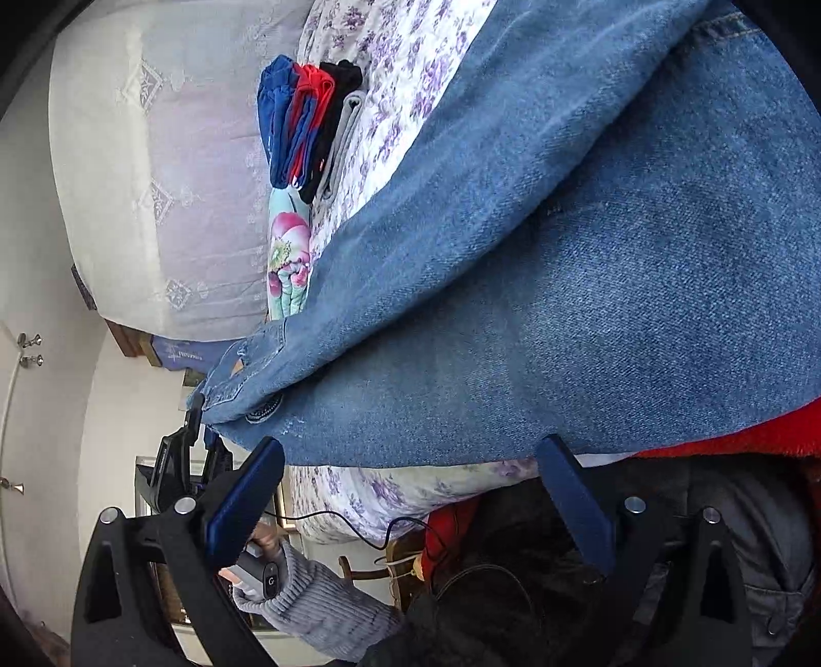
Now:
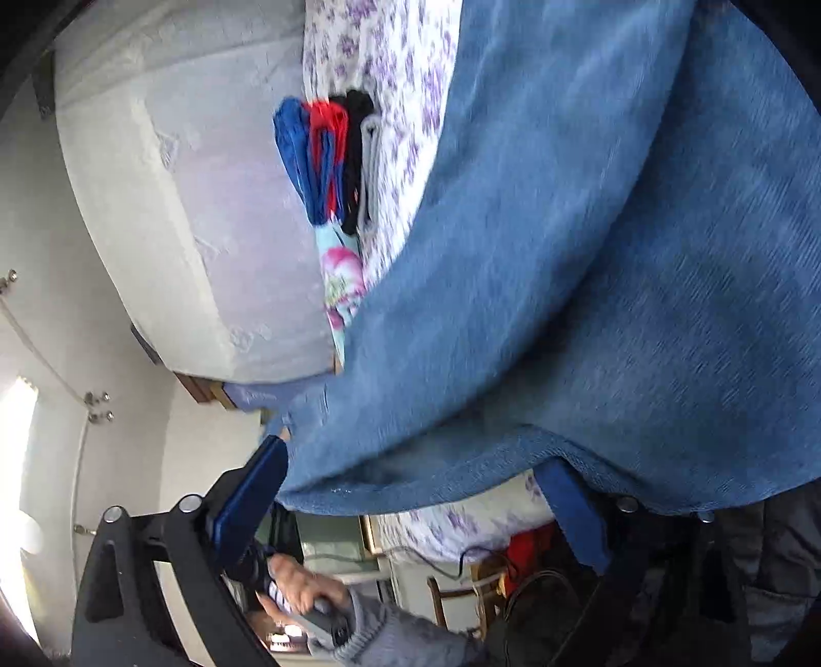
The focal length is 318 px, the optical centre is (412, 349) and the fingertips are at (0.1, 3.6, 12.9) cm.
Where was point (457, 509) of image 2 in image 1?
[384, 477]
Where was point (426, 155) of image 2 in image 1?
[409, 136]
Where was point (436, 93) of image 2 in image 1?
[435, 83]
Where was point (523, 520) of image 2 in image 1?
[451, 489]
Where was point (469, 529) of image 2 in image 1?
[393, 499]
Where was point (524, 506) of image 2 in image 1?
[456, 474]
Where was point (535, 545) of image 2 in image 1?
[452, 524]
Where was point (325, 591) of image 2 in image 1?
[257, 536]
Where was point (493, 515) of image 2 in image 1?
[421, 483]
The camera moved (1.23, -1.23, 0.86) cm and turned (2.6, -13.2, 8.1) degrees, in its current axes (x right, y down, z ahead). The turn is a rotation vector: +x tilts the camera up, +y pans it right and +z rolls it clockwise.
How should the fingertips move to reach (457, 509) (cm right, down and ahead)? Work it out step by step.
In image 1: (384, 477)
Lens distortion: too large to triangulate
Depth by eye ≈ 22.4 cm
Right of the camera ≈ 3.5 cm
Down from the camera ≈ 12.5 cm
From the fingertips = (right, down, depth) - fingertips = (3.5, 12.5, 22.4) - (0.1, 3.6, 12.9) = (3.4, 8.9, 9.5) cm
Is that point where the fingertips would close? no
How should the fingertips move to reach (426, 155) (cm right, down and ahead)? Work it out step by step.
In image 1: (409, 136)
Lens distortion: too large to triangulate
Depth by eye ≈ 21.6 cm
Right of the camera ≈ 1.1 cm
Down from the camera ≈ -15.3 cm
From the fingertips = (right, down, depth) - fingertips = (1.1, -15.3, 21.6) - (0.1, 3.6, 12.9) = (1.0, -18.9, 8.7) cm
Is that point where the fingertips would close? no
